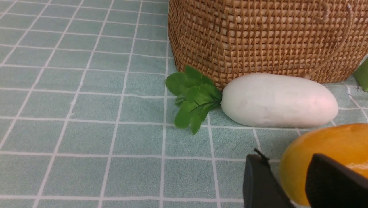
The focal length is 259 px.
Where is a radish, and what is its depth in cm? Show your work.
Location: (278, 101)
Edges: (176, 100), (330, 92)
Span in the image = √((330 - 176)² + (100 - 92)²) = 154 px
Actual span ≈ 16.0 cm
Depth = focal length × actual span / span in the image = 259 × 16.0 / 154 = 26.9 cm
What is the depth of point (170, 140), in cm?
25.1
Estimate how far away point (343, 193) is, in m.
0.093
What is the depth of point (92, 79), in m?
0.300
